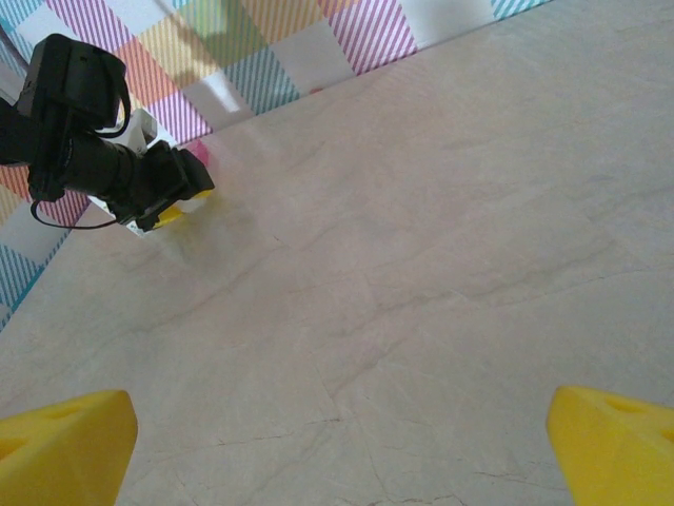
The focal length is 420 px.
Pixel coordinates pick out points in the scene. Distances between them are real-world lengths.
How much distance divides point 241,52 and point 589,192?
0.462m

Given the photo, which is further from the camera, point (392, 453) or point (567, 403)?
point (392, 453)

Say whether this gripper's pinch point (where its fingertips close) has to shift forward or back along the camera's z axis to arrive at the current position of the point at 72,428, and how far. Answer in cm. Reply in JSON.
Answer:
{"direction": "back", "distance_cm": 2.0}

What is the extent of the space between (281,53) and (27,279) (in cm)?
60.3

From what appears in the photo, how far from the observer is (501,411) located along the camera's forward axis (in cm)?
22.3

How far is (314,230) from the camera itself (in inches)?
15.48

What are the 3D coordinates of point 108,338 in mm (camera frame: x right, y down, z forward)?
(-252, 95, 465)

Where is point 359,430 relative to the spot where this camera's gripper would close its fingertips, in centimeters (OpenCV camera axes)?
(1.6, 7.4, 16.4)

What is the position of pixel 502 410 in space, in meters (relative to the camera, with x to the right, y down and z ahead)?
(0.093, 0.085, 0.223)

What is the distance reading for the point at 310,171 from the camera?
45.6 centimetres

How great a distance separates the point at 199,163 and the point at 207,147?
0.160 m

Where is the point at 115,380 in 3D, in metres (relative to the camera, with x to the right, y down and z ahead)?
(-0.218, 0.126, 0.414)

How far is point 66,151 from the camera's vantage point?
35.1cm

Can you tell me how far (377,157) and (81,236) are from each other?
550mm

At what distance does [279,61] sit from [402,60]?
6.49 inches

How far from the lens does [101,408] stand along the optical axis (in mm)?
82

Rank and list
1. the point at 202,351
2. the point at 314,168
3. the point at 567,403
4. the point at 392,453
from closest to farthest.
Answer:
1. the point at 567,403
2. the point at 392,453
3. the point at 202,351
4. the point at 314,168

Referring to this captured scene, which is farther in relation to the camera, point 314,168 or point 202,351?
point 314,168

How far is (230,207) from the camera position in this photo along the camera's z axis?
0.499 metres

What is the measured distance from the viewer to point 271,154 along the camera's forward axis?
525 mm

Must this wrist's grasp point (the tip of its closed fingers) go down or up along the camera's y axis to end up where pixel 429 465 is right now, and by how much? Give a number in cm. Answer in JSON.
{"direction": "down", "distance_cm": 8.0}

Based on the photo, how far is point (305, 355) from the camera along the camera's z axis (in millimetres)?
312

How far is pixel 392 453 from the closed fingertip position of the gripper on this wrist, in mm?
170

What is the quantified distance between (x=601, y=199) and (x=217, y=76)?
1.697ft

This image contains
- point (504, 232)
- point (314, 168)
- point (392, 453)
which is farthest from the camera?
point (314, 168)

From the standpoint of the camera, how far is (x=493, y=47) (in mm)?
418

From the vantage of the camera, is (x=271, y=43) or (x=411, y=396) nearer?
(x=411, y=396)
